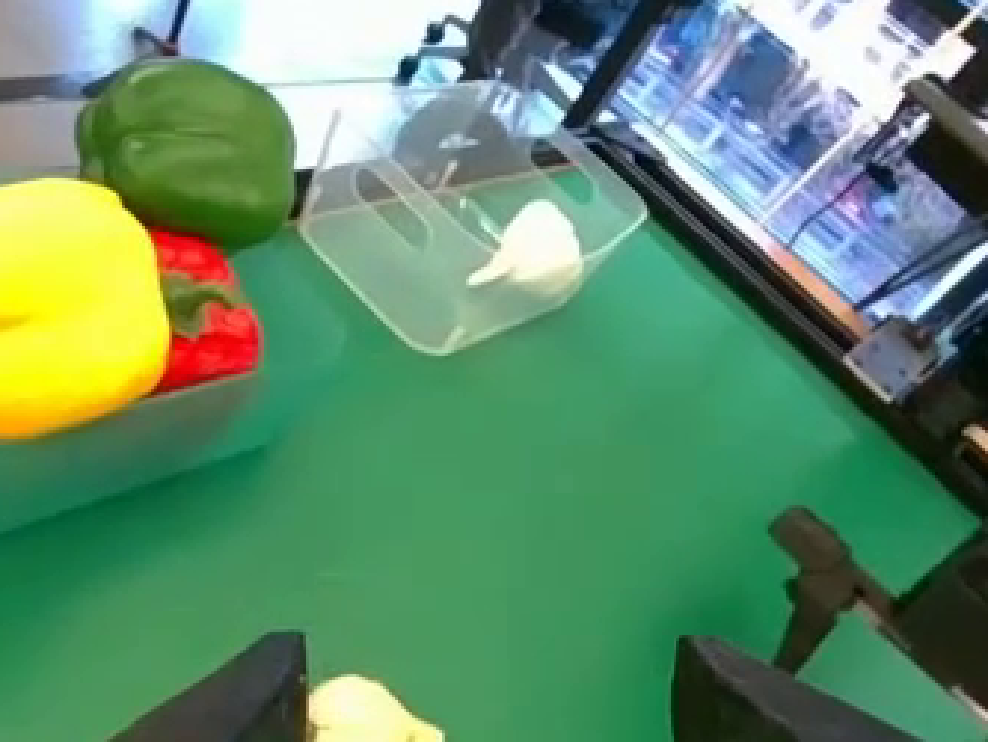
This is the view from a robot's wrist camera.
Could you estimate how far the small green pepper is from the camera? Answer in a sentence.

The distance between the lens and the small green pepper is 368 mm.

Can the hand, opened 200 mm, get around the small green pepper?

Yes

